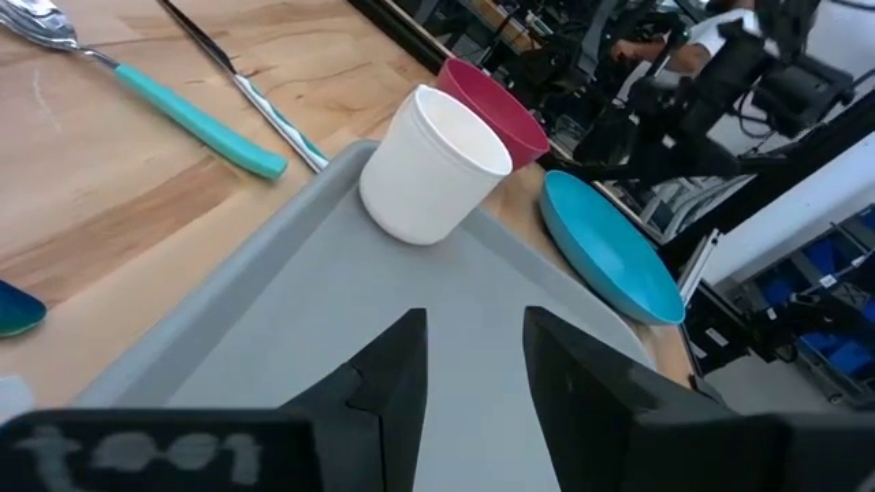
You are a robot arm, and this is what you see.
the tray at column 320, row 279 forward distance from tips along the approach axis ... 145 mm
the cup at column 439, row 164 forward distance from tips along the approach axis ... 187 mm
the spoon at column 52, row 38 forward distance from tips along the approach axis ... 177 mm
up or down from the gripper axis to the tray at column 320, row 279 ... down
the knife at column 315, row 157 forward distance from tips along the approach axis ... 236 mm
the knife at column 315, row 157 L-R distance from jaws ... 104 mm left
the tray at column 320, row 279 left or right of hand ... left
